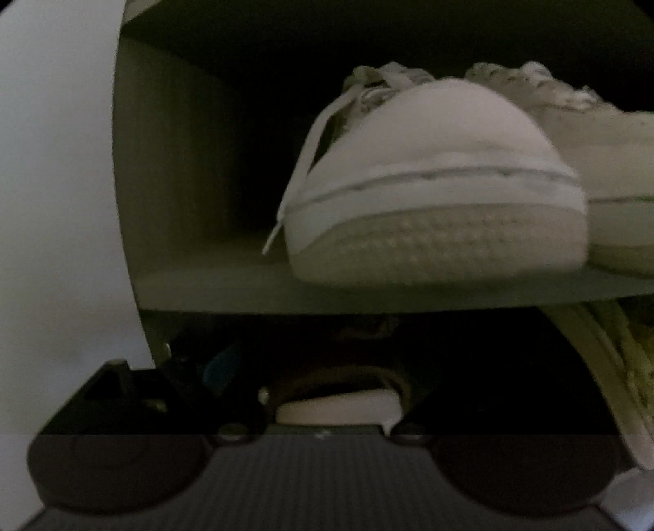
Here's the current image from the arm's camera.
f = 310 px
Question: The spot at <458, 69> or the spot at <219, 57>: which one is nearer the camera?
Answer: The spot at <219, 57>.

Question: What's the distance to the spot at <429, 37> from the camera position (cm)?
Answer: ~19.4 centimeters.

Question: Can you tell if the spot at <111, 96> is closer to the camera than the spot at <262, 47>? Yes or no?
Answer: Yes.

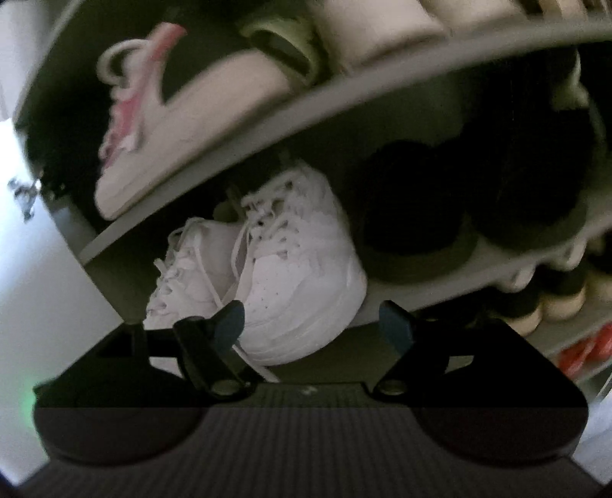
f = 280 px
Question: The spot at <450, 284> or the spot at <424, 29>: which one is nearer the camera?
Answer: The spot at <424, 29>.

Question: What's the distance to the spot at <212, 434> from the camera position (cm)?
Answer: ~4.3 centimeters.

